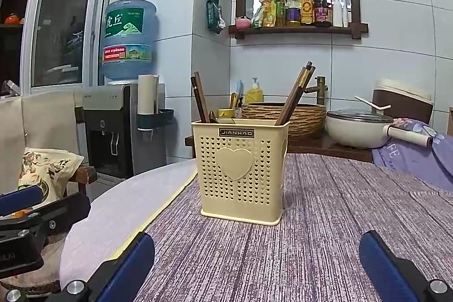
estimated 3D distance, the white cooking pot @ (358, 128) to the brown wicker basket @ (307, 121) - 221 mm
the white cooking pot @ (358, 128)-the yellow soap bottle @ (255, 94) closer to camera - the white cooking pot
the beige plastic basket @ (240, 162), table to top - 149 mm
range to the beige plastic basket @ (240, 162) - 373 mm
